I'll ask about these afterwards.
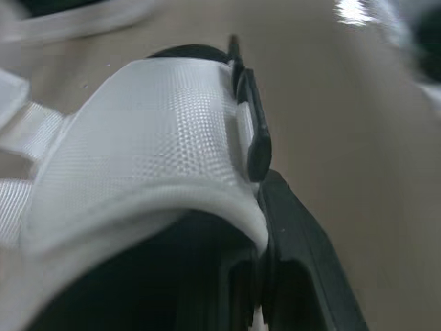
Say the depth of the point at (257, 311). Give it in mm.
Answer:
68mm
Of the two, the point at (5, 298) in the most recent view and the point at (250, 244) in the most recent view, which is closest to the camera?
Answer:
The point at (250, 244) in the most recent view
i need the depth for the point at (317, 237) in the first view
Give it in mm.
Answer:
62mm
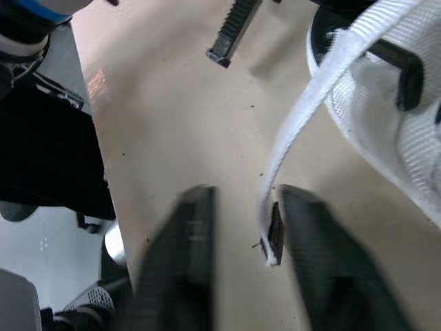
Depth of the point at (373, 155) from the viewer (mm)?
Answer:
111mm
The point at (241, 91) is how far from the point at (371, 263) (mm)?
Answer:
129mm
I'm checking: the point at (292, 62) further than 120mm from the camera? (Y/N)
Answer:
Y
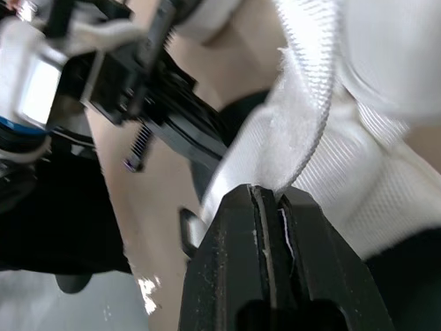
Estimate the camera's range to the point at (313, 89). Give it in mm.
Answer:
67mm
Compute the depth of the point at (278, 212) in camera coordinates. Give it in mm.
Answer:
74mm
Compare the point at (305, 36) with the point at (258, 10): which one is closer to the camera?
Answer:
The point at (305, 36)
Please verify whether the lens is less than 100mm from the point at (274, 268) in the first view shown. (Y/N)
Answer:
Y
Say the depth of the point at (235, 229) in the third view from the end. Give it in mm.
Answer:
61mm
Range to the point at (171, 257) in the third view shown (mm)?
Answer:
260mm
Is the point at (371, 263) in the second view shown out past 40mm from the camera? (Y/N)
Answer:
Y
